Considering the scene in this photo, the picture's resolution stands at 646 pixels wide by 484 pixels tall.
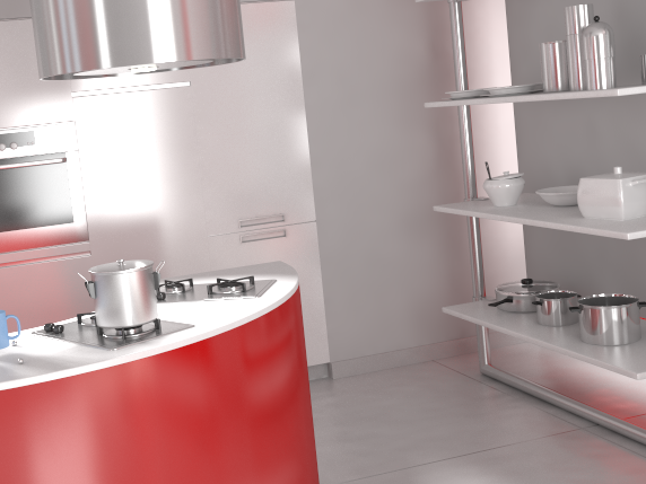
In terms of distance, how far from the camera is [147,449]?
271cm

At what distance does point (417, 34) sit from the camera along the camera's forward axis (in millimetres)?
5431

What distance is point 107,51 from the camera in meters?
2.78

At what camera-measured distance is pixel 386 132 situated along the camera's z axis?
542 centimetres

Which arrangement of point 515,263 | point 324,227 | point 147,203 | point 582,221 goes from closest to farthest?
point 582,221 < point 147,203 < point 324,227 < point 515,263

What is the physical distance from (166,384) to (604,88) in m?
2.02

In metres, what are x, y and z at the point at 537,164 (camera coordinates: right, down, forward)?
(1.08, -0.40, 5.12)

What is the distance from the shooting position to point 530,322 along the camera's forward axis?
4.58 metres

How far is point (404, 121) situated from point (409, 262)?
2.54ft

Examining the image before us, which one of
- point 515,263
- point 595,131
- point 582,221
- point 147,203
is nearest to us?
point 582,221

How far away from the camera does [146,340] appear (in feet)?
9.17

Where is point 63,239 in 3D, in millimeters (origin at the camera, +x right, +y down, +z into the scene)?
(-1272, -10, 4856)

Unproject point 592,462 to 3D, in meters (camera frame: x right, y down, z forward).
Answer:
(1.04, 0.85, 3.99)

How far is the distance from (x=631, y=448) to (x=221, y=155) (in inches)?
93.5

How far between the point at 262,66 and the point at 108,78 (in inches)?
31.5

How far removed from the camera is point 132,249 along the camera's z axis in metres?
4.98

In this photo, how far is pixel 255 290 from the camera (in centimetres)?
338

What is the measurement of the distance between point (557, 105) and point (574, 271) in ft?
2.66

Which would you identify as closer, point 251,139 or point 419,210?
point 251,139

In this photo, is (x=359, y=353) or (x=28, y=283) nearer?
(x=28, y=283)

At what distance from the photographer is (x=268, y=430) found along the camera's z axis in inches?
122

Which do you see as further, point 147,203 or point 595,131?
point 147,203

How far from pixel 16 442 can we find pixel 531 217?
8.08 ft
